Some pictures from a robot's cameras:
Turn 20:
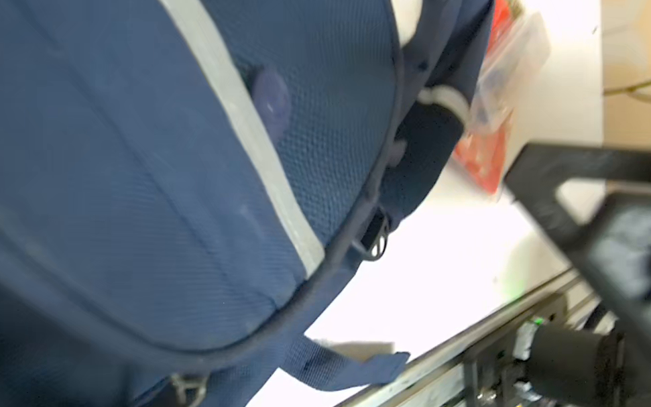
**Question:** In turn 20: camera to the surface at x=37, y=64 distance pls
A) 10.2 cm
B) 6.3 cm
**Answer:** B)

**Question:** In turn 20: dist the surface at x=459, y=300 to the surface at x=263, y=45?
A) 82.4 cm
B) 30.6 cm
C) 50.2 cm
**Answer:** B)

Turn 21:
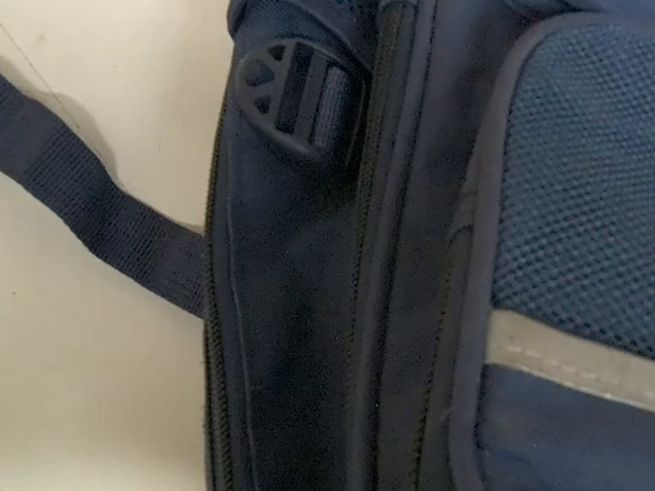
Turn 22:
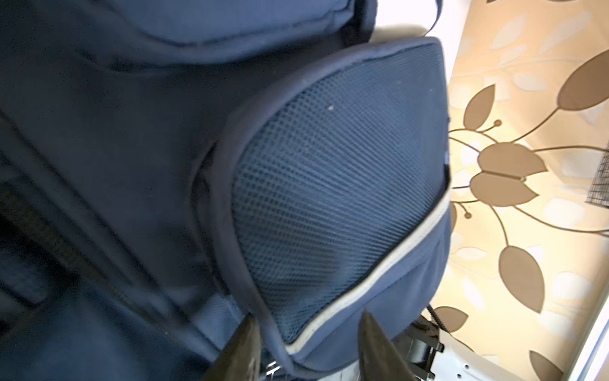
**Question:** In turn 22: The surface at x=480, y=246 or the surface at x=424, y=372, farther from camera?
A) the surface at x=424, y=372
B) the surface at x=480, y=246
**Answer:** B)

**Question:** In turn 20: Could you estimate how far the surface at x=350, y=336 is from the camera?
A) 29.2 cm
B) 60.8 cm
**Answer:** A)

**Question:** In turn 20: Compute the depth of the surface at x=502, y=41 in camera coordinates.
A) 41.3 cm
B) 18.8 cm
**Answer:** A)

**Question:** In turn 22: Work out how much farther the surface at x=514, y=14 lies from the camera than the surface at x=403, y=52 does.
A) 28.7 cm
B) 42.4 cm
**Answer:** B)

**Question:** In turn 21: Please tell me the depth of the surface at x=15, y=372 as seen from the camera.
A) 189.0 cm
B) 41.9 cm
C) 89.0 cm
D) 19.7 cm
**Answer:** D)

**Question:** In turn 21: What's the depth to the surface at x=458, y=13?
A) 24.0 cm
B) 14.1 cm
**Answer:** B)

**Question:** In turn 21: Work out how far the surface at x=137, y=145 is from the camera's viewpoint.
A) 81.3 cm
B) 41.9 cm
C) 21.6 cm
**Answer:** C)

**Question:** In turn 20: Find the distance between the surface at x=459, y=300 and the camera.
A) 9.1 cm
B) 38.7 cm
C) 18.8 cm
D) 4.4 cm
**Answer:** B)

